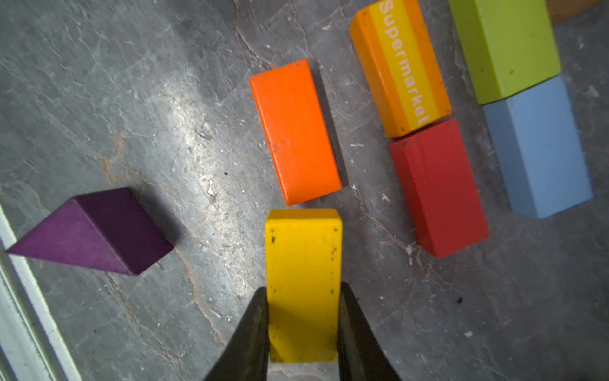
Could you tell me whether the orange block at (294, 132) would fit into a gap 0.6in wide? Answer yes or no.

no

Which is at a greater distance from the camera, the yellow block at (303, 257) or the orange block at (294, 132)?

the orange block

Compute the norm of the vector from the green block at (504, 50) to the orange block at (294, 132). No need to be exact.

4in

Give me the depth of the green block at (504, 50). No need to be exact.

4in

